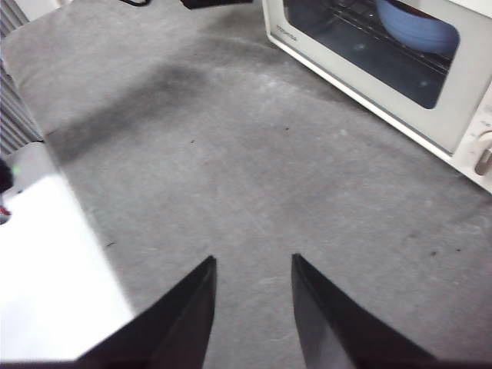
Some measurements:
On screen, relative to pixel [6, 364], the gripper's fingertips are higher.
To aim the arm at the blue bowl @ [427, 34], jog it 144 millimeters to the right and 83 millimeters up.
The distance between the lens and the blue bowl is 287 millimeters.
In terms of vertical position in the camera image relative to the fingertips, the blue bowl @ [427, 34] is further up.
